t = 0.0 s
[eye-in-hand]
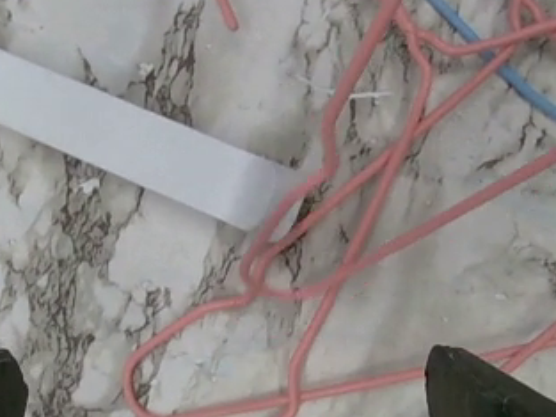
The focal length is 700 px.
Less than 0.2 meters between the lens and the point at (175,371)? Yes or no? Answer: No.
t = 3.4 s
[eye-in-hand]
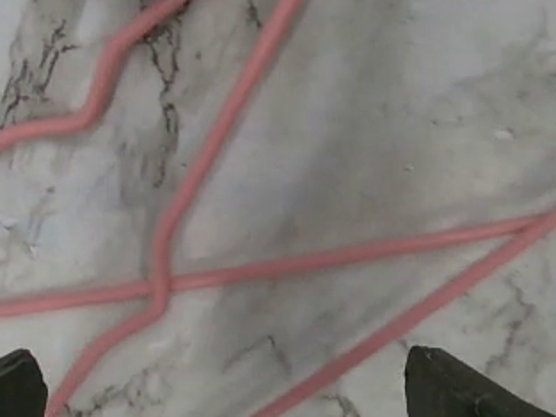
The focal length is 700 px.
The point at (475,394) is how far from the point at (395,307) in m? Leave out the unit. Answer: 0.075
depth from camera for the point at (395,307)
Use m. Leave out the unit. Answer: 0.185
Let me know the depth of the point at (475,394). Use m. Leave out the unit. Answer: 0.110
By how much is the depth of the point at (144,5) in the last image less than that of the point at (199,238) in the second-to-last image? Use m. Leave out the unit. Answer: 0.128
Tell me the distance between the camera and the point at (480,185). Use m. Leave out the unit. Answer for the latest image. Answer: 0.177
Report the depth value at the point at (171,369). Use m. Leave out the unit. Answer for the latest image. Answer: 0.191
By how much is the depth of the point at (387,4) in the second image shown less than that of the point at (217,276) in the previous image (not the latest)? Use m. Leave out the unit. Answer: 0.129
